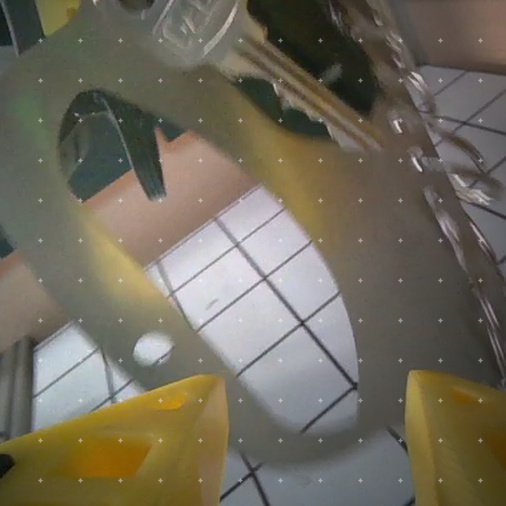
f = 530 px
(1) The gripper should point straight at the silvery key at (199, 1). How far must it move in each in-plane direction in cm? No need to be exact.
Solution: left: 2 centimetres, up: 6 centimetres
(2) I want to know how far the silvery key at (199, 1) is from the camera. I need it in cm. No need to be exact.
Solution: 8 centimetres
